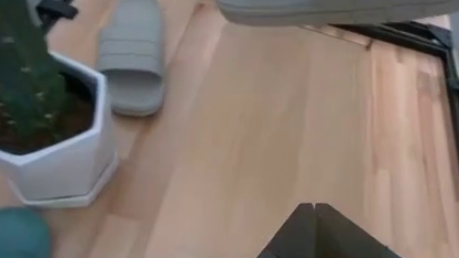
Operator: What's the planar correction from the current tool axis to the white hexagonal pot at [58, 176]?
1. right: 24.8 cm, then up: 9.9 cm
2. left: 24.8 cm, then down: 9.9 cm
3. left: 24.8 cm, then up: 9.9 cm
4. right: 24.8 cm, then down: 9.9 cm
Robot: 2. left: 24.8 cm, then down: 9.9 cm
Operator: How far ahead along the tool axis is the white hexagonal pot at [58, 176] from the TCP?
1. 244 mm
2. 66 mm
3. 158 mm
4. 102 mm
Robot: 1. 244 mm
